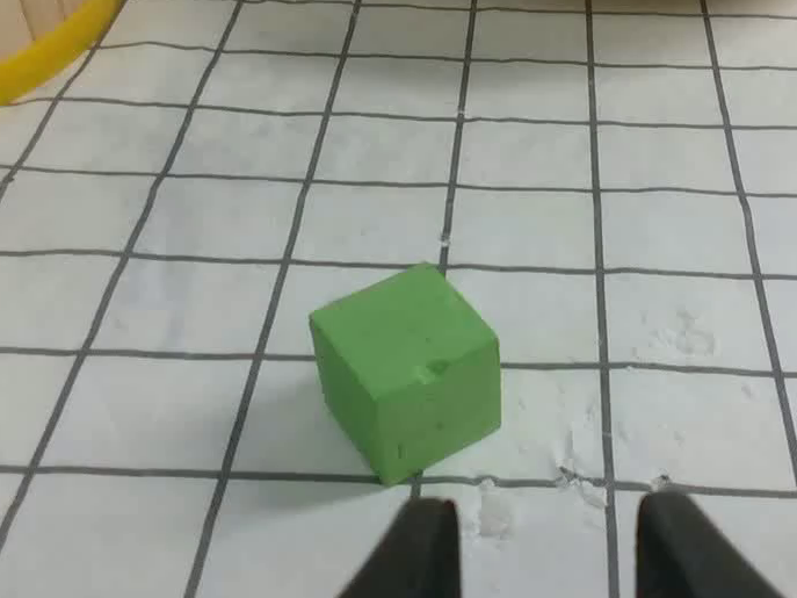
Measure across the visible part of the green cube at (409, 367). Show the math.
Real size ≈ 4.8 cm
Opposite edges: (369, 286), (453, 454)
Size in pixels = √((453 − 369)² + (454 − 286)²) = 188 px
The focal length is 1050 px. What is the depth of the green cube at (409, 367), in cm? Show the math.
Distance from the camera = focal length × real size ÷ size in pixels = 1050 × 4.8 ÷ 188 = 26.8 cm
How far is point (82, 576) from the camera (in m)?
0.25
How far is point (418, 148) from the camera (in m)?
0.38
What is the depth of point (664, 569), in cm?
10.0
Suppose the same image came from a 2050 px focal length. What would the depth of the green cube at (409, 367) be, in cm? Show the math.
Distance from the camera = focal length × real size ÷ size in pixels = 2050 × 4.8 ÷ 188 = 52.3 cm
